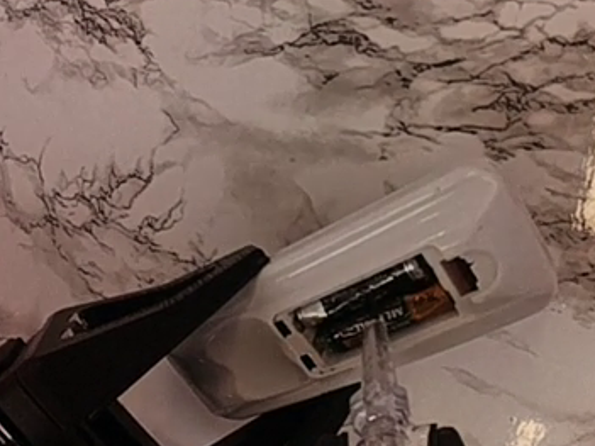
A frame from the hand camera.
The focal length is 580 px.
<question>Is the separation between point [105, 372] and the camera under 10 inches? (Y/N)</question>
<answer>Y</answer>
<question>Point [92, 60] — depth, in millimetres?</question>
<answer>318 millimetres</answer>
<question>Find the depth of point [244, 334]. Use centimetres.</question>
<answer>17.8 centimetres</answer>
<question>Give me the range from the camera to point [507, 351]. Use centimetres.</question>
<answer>20.7 centimetres</answer>
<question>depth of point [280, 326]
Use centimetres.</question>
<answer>17.3 centimetres</answer>
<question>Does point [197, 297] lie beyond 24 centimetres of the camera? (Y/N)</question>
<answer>N</answer>
